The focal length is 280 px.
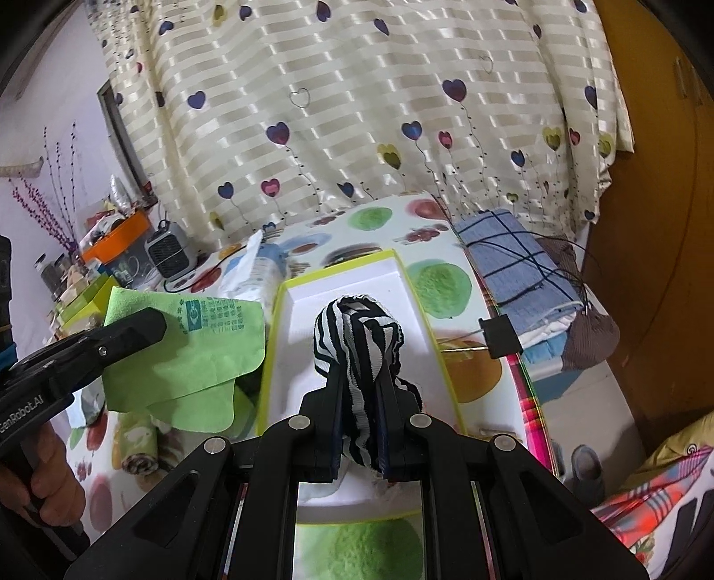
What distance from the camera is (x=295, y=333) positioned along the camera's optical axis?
0.313m

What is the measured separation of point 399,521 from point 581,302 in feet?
1.770

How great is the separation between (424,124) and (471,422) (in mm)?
599

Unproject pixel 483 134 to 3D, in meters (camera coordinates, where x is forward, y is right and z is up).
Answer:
(0.546, 0.325, 0.417)

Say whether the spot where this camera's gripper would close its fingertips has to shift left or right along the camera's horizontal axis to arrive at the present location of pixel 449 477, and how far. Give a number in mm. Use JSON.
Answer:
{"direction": "right", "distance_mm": 22}

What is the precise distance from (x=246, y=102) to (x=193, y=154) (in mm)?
196

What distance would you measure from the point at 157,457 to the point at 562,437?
38.79 inches

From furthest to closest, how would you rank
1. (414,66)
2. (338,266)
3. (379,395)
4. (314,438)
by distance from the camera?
(414,66)
(338,266)
(379,395)
(314,438)

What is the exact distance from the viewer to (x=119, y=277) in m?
0.669

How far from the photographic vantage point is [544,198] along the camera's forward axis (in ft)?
2.035

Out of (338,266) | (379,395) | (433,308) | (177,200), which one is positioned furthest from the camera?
(177,200)

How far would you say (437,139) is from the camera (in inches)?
22.02

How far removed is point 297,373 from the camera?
0.876ft

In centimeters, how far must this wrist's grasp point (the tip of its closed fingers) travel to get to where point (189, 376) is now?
9.9

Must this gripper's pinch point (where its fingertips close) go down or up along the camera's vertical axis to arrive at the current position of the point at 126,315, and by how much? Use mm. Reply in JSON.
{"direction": "up", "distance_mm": 28}

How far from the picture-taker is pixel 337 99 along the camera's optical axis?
50.9 cm

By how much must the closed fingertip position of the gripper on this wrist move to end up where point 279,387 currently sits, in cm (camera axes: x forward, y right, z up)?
(12.0, -7.4, -4.8)

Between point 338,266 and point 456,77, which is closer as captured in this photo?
point 338,266

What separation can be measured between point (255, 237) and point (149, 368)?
28.8 centimetres

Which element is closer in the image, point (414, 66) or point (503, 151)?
point (414, 66)

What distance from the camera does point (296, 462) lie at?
0.214 ft

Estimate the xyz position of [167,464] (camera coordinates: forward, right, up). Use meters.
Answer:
(0.209, -0.207, -0.183)

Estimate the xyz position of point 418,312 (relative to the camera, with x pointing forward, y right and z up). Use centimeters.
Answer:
(25.9, 6.1, -1.3)

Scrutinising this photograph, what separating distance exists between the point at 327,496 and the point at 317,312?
21.5 centimetres

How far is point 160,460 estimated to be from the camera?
0.701 ft

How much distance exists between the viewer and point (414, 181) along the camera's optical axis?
63.6 cm

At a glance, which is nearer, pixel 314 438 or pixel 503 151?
pixel 314 438
